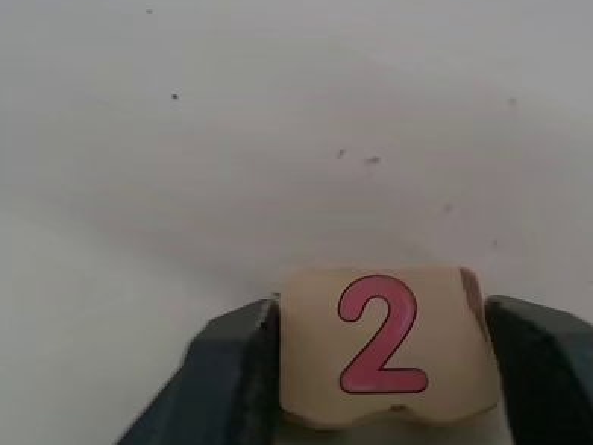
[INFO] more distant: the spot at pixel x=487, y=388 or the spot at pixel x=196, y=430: The spot at pixel x=487, y=388.
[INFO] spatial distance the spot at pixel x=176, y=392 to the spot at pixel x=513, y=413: 1.9 inches.
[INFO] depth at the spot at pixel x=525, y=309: 3.4 inches.
